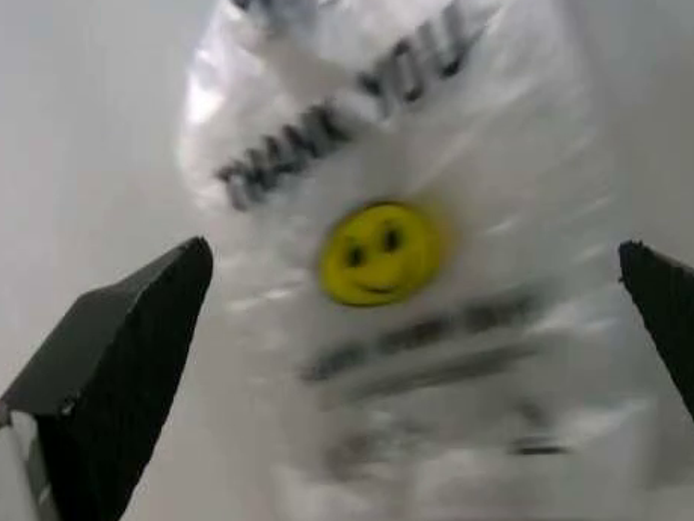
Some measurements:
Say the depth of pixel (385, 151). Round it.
About 35 cm
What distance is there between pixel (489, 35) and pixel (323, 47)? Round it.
About 13 cm
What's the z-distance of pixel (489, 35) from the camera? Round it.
About 28 cm
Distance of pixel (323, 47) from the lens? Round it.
About 35 cm
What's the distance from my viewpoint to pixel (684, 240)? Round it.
About 34 cm
